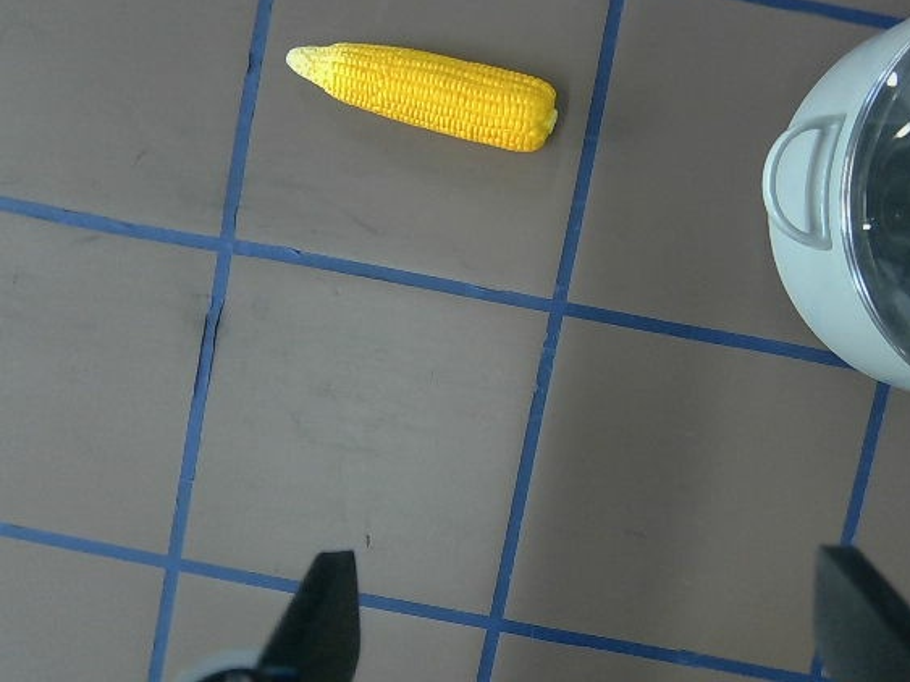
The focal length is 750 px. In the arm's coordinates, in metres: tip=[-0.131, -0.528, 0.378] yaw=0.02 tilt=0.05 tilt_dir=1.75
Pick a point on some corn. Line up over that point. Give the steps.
Corn: at (472, 101)
Spot straight below the gripper: (543, 348)
Offset right in the image: about -0.046 m
Offset up in the image: about 0.167 m
Image right, in the arm's axes = (cos(yaw), sin(yaw)) = (cos(0.02), sin(0.02)) = (1.000, 0.020)
Image up, in the arm's axes = (-sin(yaw), cos(yaw)) = (-0.020, 1.000)
Move = offset right * image right + offset up * image up = -0.046 * (1.000, 0.020) + 0.167 * (-0.020, 1.000) = (-0.049, 0.166) m
Target = tip + move = (-0.131, -0.528) + (-0.049, 0.166) = (-0.180, -0.362) m
Distance to move = sqrt((-0.049)^2 + 0.166^2) = 0.173 m
Already lined up (within 0.02 m)? 0.173 >= 0.02, so no
